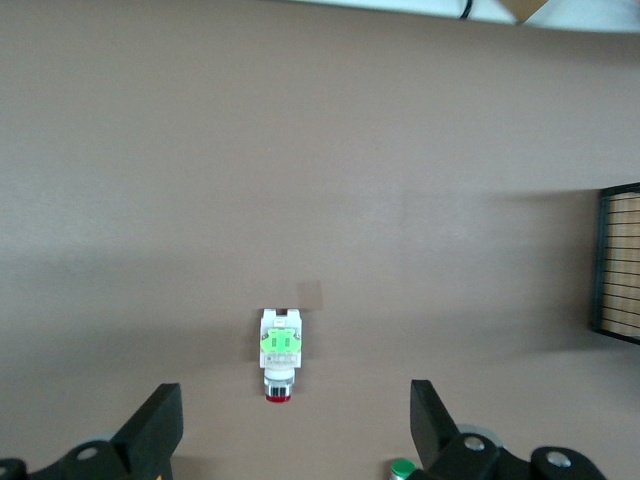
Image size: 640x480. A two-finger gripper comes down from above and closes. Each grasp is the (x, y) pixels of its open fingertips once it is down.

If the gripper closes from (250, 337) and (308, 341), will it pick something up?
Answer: Yes

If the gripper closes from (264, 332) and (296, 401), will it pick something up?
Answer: No

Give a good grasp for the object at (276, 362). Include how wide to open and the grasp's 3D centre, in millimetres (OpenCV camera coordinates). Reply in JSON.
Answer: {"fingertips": [[248, 352], [309, 352]], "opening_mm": 57, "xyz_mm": [-41, 102, 365]}

